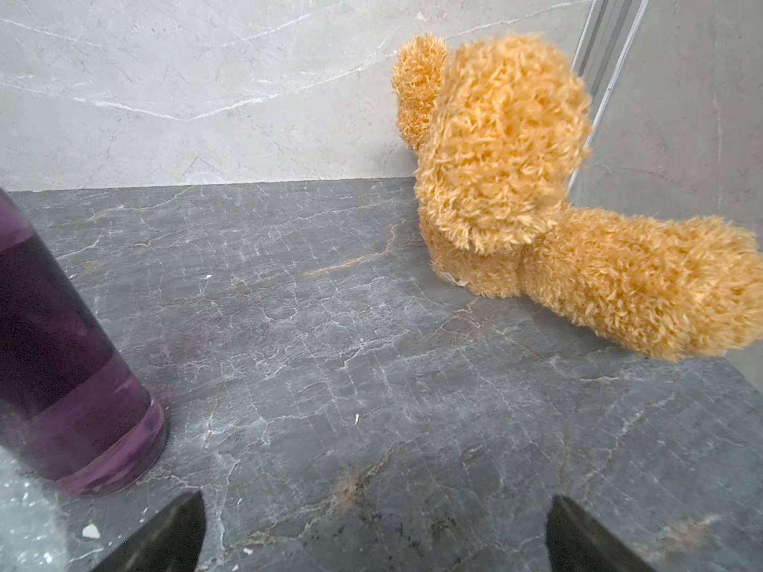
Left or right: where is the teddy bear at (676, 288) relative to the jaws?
right
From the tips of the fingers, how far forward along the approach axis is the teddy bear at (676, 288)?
9.1 centimeters
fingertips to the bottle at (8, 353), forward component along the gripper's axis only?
3.4 centimeters
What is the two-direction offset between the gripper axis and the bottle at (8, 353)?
left 12.4 centimeters and up 2.5 centimeters
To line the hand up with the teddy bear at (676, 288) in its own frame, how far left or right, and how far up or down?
right 13.9 centimeters and up 2.3 centimeters
